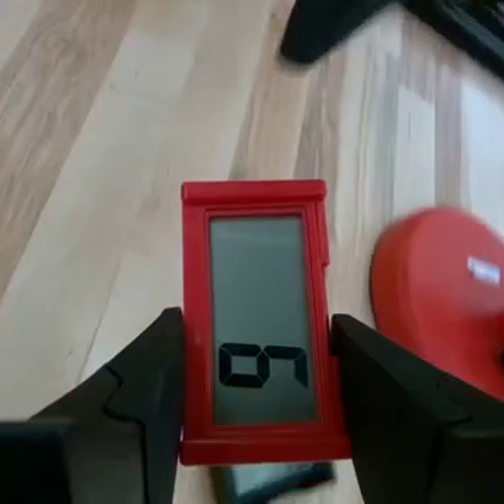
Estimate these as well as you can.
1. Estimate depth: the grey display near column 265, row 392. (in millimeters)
approx. 91 mm
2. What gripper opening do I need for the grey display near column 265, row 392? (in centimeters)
approx. 2.0 cm
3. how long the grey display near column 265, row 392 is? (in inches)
approx. 1.7 in
